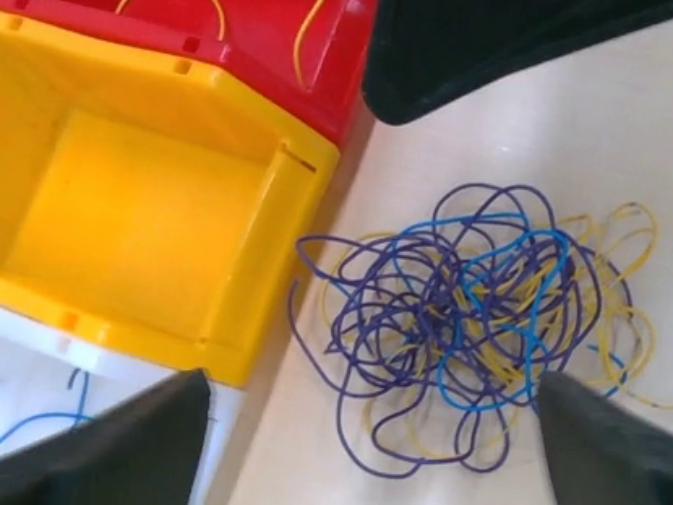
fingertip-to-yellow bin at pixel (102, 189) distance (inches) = 10
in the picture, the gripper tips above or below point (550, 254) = below
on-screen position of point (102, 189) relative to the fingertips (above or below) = above
